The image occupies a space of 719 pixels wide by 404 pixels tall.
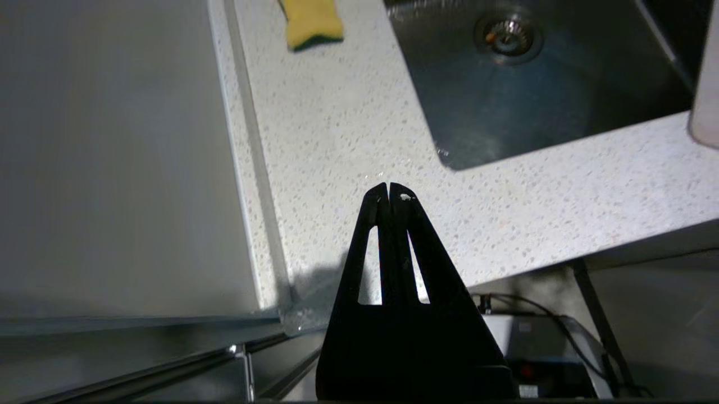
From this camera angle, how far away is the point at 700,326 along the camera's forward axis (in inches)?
29.09

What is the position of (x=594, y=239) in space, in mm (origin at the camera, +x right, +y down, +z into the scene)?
(198, 29, 304)

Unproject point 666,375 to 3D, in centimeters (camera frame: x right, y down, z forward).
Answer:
(73.2, 40.6, 85.5)

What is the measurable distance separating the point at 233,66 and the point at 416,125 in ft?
0.556

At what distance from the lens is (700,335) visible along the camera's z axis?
745 millimetres

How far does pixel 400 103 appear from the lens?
340mm

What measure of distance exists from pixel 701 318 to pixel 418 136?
80.9 cm

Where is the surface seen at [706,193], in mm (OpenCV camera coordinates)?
(304, -11, 315)

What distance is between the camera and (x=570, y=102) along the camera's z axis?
585 millimetres

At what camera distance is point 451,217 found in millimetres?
311

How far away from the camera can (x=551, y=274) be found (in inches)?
44.90

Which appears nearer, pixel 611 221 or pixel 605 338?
pixel 611 221

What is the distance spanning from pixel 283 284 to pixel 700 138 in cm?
39.5

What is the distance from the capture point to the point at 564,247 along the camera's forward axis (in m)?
0.303

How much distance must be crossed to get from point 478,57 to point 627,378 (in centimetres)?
94.1

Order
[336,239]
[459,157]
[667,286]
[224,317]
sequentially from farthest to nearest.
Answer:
[667,286]
[459,157]
[336,239]
[224,317]

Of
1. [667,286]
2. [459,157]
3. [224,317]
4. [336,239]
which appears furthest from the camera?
[667,286]

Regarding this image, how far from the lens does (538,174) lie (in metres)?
0.322

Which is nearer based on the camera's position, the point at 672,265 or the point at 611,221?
the point at 611,221

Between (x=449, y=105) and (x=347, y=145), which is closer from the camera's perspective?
(x=347, y=145)

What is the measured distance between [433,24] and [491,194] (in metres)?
0.440

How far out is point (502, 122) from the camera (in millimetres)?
579

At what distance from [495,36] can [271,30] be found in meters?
0.430
